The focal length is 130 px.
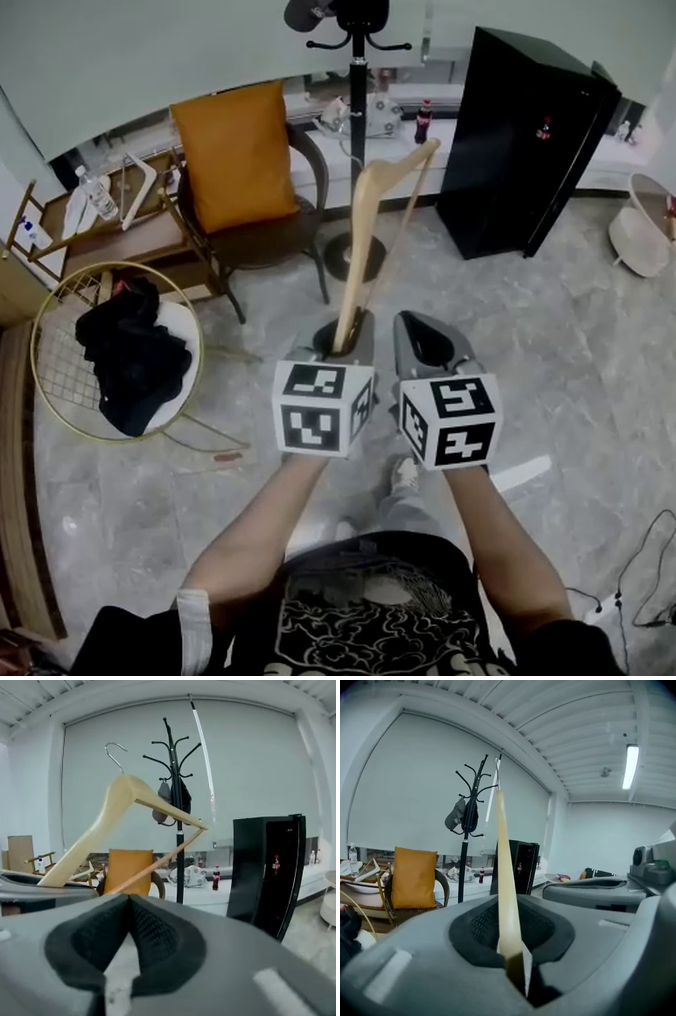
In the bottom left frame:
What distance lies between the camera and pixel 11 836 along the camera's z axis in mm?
1057

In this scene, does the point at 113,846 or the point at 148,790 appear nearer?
the point at 148,790

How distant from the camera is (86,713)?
997mm

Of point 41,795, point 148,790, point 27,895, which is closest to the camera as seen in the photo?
point 27,895

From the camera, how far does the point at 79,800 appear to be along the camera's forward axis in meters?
1.242

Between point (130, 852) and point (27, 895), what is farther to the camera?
point (130, 852)

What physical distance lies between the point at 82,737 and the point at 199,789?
1605 mm

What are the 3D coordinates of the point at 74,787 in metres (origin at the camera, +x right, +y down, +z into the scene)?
(-1.093, -0.728, 1.209)

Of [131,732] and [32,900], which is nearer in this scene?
[32,900]

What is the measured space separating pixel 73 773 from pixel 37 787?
19.25 inches

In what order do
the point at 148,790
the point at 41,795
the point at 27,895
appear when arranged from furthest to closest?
1. the point at 41,795
2. the point at 148,790
3. the point at 27,895

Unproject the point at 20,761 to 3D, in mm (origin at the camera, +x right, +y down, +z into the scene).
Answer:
(-2034, -1213, 866)

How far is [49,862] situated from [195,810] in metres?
1.673

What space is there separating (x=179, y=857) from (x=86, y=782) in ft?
4.336

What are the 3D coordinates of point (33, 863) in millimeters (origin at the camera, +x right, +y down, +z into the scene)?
(-1262, 203, 862)

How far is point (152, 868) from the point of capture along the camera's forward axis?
196mm

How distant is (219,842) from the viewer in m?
1.366

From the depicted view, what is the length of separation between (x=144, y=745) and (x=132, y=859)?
1.231 m

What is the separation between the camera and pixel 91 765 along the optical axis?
118.0 centimetres

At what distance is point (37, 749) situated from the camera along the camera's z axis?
869 millimetres

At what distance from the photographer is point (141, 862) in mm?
1093

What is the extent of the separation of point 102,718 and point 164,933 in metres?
2.096

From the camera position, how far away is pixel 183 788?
839mm
